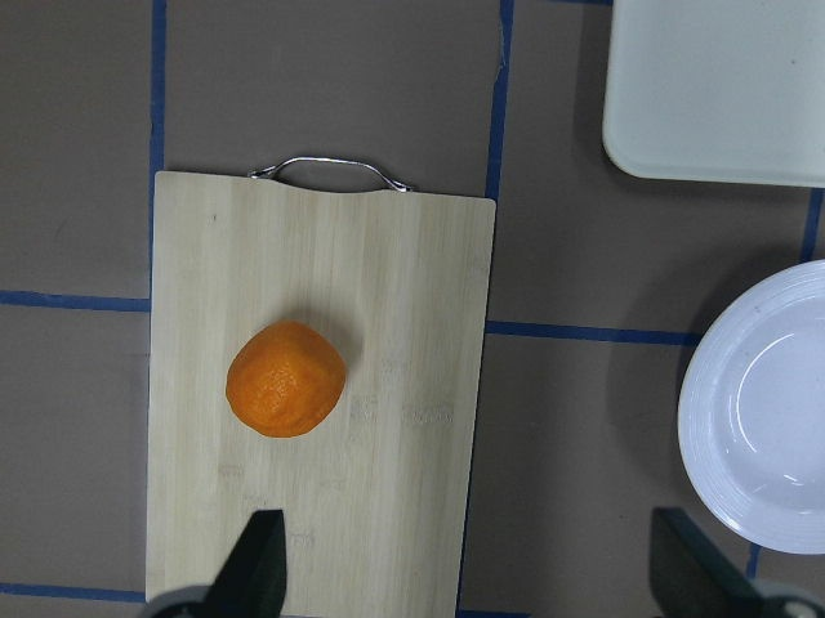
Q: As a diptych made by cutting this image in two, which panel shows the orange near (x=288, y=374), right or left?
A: left
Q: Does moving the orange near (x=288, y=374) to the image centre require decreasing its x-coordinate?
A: no
